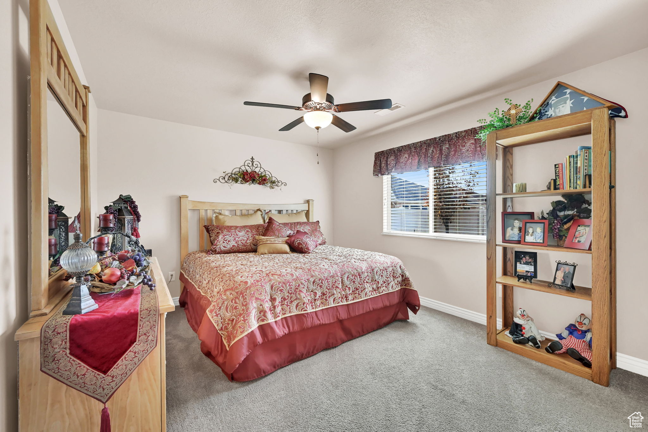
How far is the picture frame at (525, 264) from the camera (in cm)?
253.7
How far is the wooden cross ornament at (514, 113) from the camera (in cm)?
245.5
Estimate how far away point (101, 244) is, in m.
1.438
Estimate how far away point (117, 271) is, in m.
1.477
